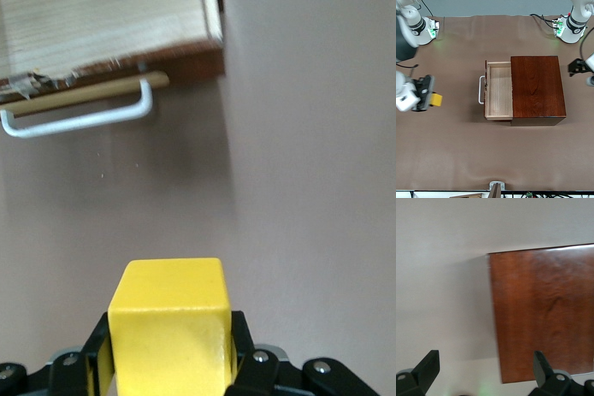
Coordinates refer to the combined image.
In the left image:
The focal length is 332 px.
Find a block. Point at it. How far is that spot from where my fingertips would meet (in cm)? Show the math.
Where the fingertips would meet: at (173, 327), depth ~ 16.4 cm
Block: at (169, 330), depth ~ 13.3 cm
Ahead = object depth - fingertip depth = 13.3 - 16.4 = -3.1 cm
Right of the fingertips ~ 0.0 cm
Down from the fingertips ~ -1.0 cm
Total distance = sqrt(ahead**2 + right**2 + down**2) = sqrt((-3.1)**2 + 0.0**2 + (-1.0)**2) = 3.3 cm
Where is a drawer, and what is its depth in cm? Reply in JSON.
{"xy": [74, 35], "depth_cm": 37.7}
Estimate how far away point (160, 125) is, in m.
0.48
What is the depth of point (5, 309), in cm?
50.7
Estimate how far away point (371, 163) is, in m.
0.43
